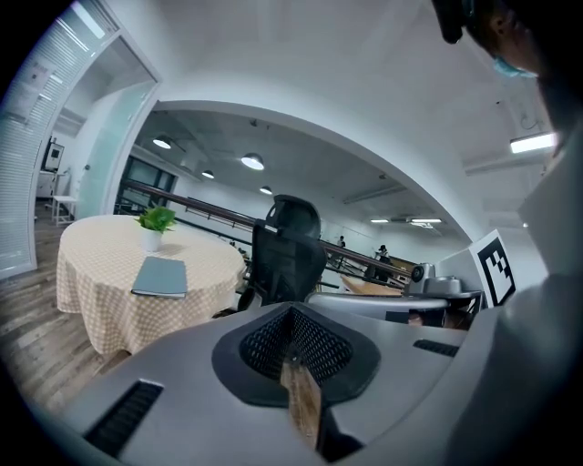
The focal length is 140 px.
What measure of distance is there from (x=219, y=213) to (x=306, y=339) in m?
1.338

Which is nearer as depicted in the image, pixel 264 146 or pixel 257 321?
pixel 257 321

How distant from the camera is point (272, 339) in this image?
0.077m

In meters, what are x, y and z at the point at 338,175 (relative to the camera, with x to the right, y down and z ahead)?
(1.431, -1.797, 3.873)

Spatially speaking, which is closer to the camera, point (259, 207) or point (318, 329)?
point (318, 329)

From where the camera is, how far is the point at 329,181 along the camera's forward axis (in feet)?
14.449

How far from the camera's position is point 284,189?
17.796 ft

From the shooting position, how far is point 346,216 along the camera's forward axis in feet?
18.224

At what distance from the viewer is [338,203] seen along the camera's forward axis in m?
5.506

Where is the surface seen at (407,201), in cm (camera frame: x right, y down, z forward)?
(367.8, -103.3, 353.2)

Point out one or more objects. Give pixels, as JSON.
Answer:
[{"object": "notebook", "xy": [161, 278]}]

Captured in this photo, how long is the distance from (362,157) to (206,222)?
6492 mm

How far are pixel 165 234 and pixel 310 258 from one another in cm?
84.8

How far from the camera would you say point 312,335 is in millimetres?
74

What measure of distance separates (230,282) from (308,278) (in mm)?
313

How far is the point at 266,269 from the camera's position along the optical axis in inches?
29.25

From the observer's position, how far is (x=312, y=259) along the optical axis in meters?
0.489
